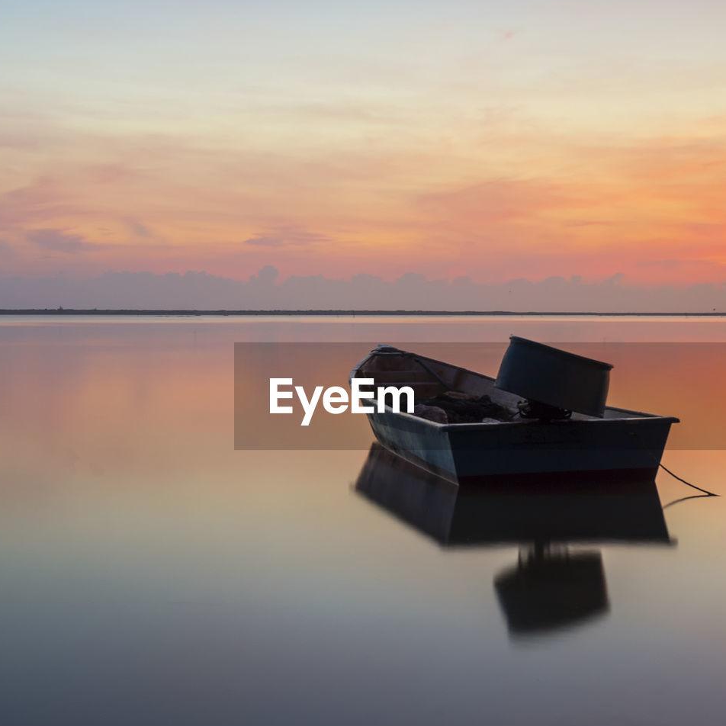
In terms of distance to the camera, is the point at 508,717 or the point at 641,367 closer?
the point at 508,717

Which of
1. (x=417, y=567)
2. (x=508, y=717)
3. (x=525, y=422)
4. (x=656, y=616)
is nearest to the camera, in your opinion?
(x=508, y=717)

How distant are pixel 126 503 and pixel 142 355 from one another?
29.0 meters

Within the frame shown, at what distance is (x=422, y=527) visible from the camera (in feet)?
30.2

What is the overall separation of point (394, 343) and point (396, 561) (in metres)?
48.1

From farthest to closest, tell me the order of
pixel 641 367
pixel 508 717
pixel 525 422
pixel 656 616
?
1. pixel 641 367
2. pixel 525 422
3. pixel 656 616
4. pixel 508 717

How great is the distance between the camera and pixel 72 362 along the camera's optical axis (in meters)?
33.7

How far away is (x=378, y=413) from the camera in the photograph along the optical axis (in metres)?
12.5

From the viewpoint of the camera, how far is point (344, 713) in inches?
184

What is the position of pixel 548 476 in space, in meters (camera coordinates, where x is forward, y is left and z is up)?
(10.69, -2.16, -1.32)

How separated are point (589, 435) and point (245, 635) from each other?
5764 mm

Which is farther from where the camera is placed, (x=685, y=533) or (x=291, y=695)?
(x=685, y=533)

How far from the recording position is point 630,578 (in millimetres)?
7345

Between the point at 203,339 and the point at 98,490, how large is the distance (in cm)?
4754

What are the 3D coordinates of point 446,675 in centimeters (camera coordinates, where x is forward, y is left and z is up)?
(524, -48, -179)

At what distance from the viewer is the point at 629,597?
682 cm

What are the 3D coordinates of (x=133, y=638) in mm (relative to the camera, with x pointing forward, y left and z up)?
(5822, 1448, -1743)

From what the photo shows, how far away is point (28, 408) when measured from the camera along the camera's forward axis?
19.3 meters

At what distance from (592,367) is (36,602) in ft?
20.6

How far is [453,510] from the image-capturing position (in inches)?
386

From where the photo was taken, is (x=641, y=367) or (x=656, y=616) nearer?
(x=656, y=616)

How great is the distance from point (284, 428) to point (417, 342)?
43.0 meters

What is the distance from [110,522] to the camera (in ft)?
30.0
